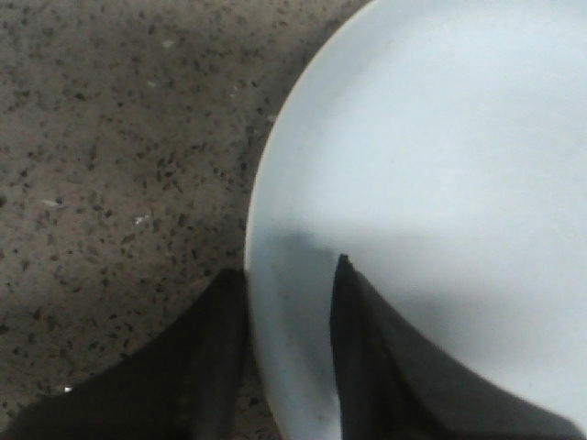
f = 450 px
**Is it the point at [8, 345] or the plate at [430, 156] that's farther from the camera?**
plate at [430, 156]

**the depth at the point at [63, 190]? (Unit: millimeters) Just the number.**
132

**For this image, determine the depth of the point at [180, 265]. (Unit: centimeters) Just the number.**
13

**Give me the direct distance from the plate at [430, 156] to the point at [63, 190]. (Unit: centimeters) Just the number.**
11

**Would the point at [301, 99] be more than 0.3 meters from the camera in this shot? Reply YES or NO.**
NO.

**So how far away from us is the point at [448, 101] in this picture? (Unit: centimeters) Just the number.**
15

